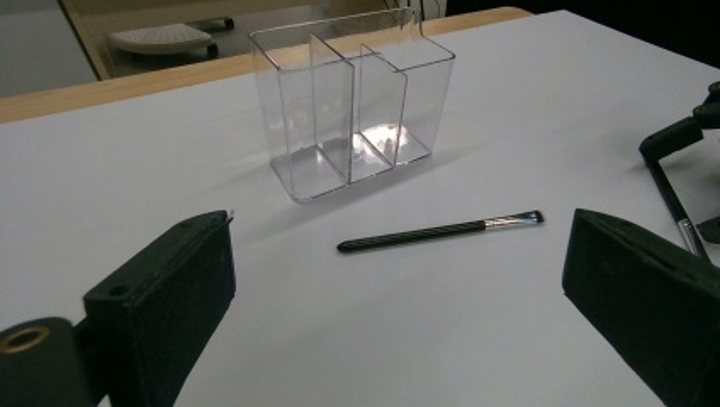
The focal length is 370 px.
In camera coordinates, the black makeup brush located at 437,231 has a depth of 24.9 centimeters.
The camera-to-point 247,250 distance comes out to 23.7 centimeters.
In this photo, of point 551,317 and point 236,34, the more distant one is point 236,34.
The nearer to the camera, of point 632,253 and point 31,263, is point 632,253.
